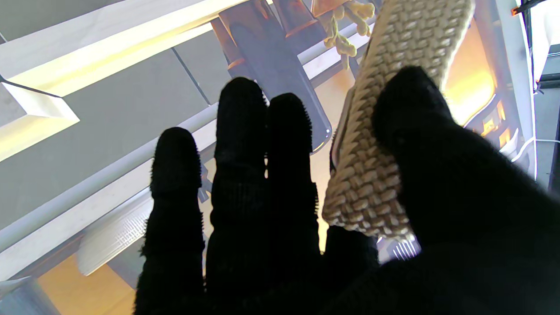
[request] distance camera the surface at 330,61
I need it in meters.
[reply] 0.434 m
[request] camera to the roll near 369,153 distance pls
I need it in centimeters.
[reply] 8.7 cm
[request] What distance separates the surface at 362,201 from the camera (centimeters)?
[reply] 8.8 cm
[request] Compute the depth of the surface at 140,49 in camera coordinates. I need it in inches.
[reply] 11.7 in
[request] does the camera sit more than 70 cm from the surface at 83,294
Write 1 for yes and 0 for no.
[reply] 0
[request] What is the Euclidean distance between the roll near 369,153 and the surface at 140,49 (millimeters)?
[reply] 320 mm
